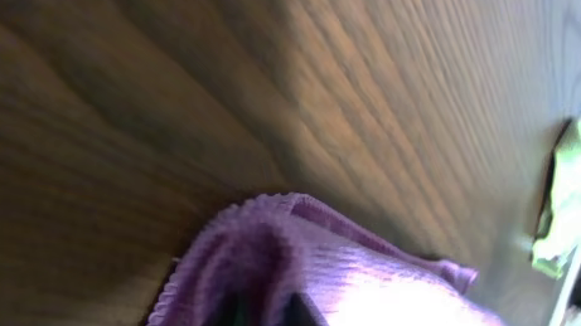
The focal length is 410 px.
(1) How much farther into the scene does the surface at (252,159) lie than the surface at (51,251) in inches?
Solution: 1.5 inches
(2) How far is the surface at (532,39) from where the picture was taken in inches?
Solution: 11.9 inches
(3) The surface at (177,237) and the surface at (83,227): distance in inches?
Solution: 1.0 inches
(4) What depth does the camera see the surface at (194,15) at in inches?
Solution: 3.7 inches
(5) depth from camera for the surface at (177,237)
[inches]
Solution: 4.2 inches
